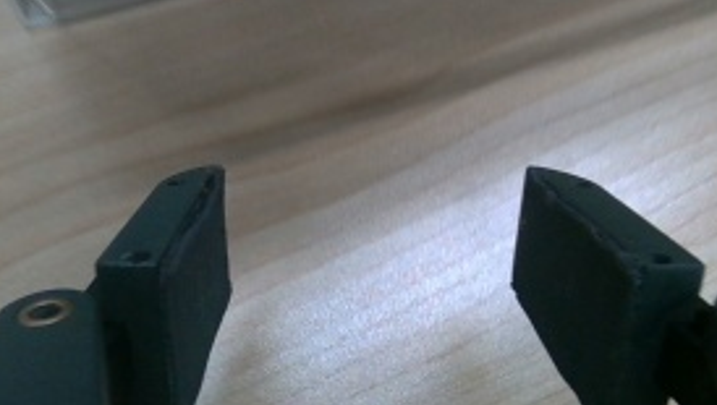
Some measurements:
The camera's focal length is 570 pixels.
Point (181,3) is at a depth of 7 inches.
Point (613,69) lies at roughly 7 inches from the camera.
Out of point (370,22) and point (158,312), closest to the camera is point (158,312).
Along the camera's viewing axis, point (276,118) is 6 inches out.
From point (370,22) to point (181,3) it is 2 inches.
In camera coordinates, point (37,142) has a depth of 6 inches.
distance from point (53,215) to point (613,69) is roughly 6 inches
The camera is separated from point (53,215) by 5 inches.
